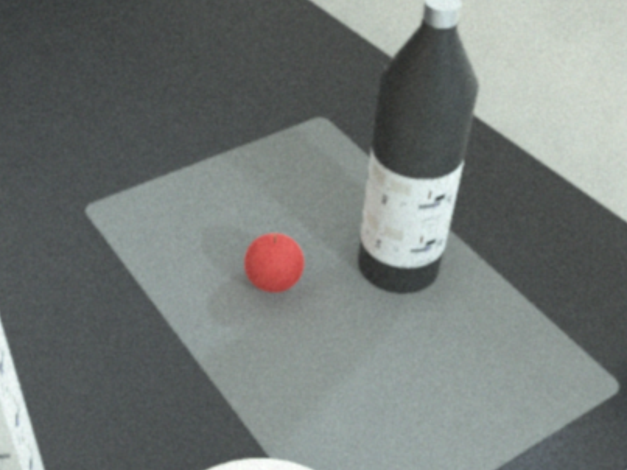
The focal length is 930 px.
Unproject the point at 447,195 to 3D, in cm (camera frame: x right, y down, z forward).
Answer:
(12.7, -3.8, 88.5)

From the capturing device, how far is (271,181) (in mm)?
1083

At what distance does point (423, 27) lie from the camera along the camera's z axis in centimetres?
79.0

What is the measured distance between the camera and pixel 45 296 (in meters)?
0.94

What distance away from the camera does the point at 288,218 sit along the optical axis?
103.9 centimetres

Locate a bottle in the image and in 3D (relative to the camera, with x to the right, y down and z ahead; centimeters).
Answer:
(417, 151), at (9.3, -7.4, 83.6)

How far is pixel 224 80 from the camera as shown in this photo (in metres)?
1.23

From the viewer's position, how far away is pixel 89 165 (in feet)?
3.57

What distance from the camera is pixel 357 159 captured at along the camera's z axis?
3.676 ft

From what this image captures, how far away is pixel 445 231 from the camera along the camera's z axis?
3.055 ft

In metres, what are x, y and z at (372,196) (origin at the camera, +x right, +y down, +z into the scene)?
(0.057, -0.037, 0.905)
